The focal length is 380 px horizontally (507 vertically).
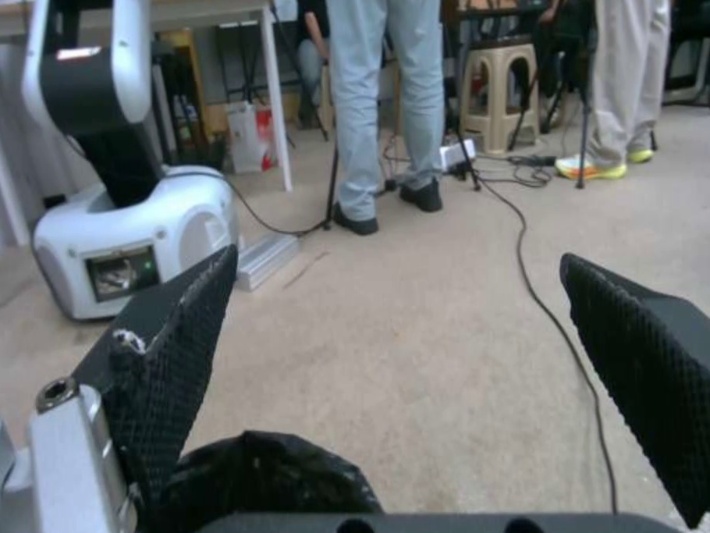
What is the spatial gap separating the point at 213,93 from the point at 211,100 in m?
0.045

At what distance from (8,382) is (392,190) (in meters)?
1.251

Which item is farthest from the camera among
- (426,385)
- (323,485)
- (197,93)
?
(197,93)

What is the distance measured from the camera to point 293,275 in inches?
42.25

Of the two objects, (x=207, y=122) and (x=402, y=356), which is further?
(x=207, y=122)

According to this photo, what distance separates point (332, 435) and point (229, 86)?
2.824 m

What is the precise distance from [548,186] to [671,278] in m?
0.615

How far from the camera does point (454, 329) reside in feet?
2.675

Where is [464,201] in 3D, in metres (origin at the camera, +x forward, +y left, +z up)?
(1.397, -0.399, 0.178)

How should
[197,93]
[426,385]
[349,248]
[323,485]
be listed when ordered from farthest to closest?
[197,93] → [349,248] → [426,385] → [323,485]

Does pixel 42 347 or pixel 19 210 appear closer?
pixel 42 347

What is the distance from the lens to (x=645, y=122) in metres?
1.493

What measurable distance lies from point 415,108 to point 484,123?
0.708m

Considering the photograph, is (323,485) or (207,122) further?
(207,122)

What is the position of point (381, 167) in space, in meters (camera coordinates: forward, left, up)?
(1.821, -0.125, 0.355)

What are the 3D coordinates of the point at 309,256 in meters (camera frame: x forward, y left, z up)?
(1.164, 0.142, 0.023)

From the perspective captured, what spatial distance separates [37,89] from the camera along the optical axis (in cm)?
80.4

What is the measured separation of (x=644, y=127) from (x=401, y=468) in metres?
1.575

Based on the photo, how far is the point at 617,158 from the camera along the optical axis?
1403 millimetres

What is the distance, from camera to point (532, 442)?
57.2 cm

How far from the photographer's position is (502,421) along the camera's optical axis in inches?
23.96

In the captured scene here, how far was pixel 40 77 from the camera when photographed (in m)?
0.803

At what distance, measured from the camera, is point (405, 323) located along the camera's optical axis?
0.849 m
